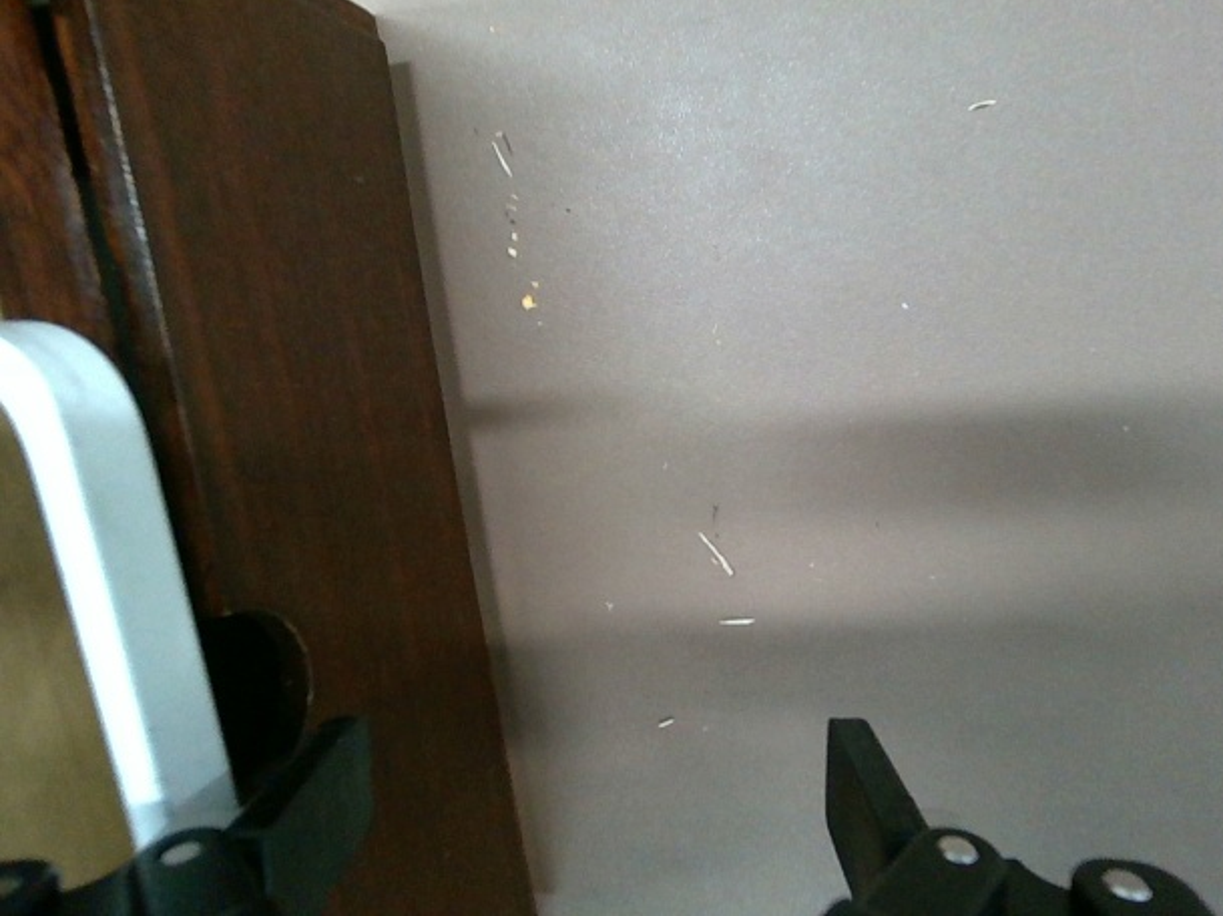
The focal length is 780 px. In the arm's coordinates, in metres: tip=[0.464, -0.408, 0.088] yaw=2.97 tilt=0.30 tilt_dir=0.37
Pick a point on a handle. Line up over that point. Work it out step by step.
Handle: pixel (101, 557)
Where the gripper would land: (694, 561)
Offset right in the picture ≈ -0.054 m
Offset up in the picture ≈ 0.059 m
Picture right, in the arm's axes = (cos(yaw), sin(yaw)) = (cos(2.97), sin(2.97)) = (-0.985, 0.171)
Picture up, in the arm's axes = (-sin(yaw), cos(yaw)) = (-0.171, -0.985)
Move = offset right · picture right + offset up · picture up = -0.054 · (-0.985, 0.171) + 0.059 · (-0.171, -0.985) = (0.043, -0.067) m
Target = tip + move = (0.464, -0.408) + (0.043, -0.067) = (0.507, -0.475) m
Length of the move = √(0.043² + (-0.067)²) = 0.080 m
Already lined up (within 0.02 m)? 0.080 ≥ 0.02, so no
